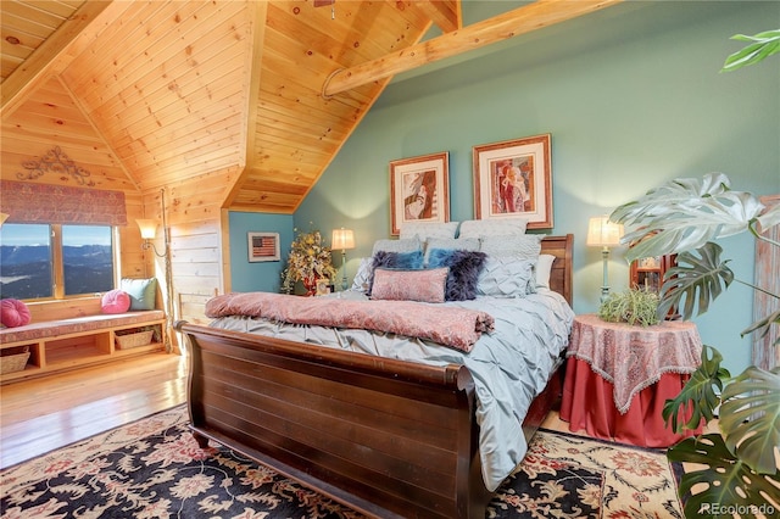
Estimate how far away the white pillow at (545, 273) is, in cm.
304.3
